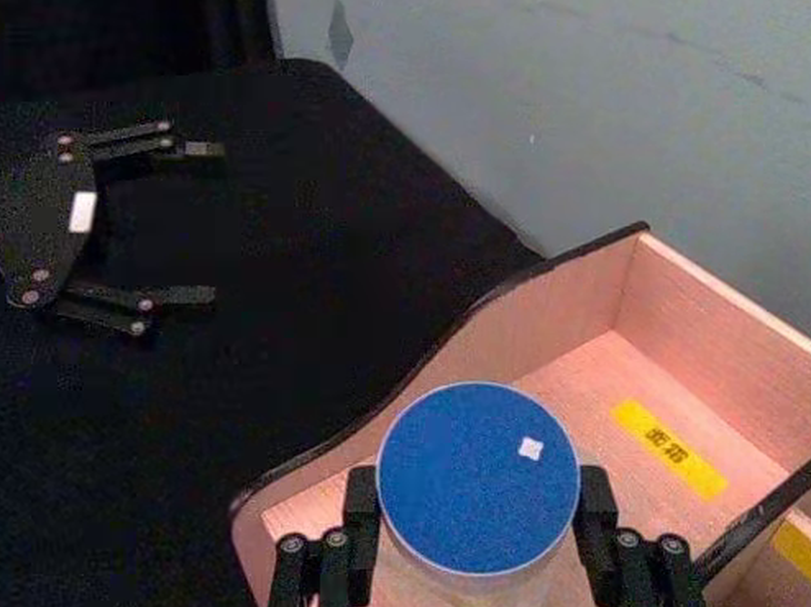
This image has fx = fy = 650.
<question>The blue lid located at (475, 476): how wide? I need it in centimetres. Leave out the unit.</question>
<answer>4.7</answer>
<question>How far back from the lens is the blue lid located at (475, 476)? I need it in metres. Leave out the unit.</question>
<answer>0.149</answer>
